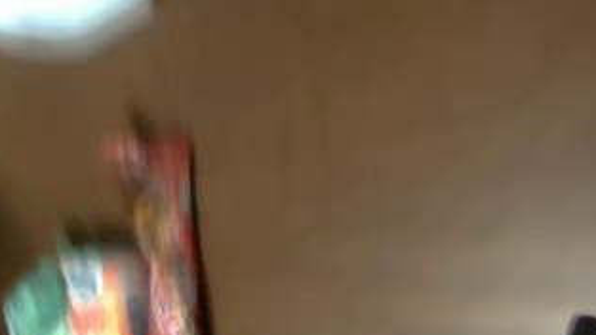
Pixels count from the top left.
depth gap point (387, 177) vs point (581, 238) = 4 cm
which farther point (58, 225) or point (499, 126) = point (58, 225)
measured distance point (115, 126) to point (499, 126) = 22 cm
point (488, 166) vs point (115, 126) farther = point (115, 126)
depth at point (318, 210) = 28 cm
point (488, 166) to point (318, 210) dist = 8 cm
